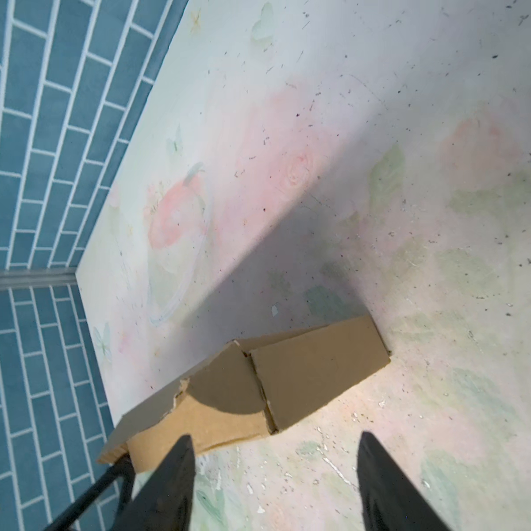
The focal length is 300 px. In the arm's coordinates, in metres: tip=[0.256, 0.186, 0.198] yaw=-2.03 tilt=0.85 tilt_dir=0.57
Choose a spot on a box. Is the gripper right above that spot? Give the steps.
Box: pixel (271, 379)
Where the gripper would land: (439, 336)
Gap right in the picture ~ -0.042 m
Gap up in the picture ~ -0.003 m
Picture right, in the arm's axes = (cos(yaw), sin(yaw)) = (cos(-2.03), sin(-2.03)) = (-0.443, -0.896)
Picture up, in the arm's axes = (-sin(yaw), cos(yaw)) = (0.896, -0.443)
Move = gap right * picture right + gap up * picture up = -0.042 * (-0.443, -0.896) + (-0.003) * (0.896, -0.443) = (0.016, 0.039) m
Target = tip + move = (0.256, 0.186) + (0.016, 0.039) = (0.272, 0.225) m
Distance to move = sqrt(0.016**2 + 0.039**2) = 0.042 m
Lined up (within 0.02 m)? 0.042 >= 0.02, so no
